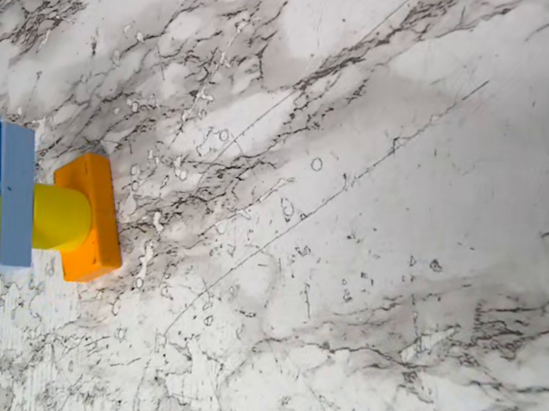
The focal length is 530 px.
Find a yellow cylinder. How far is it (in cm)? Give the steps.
Pixel: (61, 206)
Edge pixels: (61, 250), (63, 188)
Apparent size = √((63 - 61)² + (250 - 188)²) = 62 px
Physical size ≈ 2.8 cm
Depth = focal length · physical size / apparent size = 530 · 2.8 / 62 = 23.9 cm
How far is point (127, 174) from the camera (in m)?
0.278
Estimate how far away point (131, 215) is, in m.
0.274
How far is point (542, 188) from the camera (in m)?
0.183
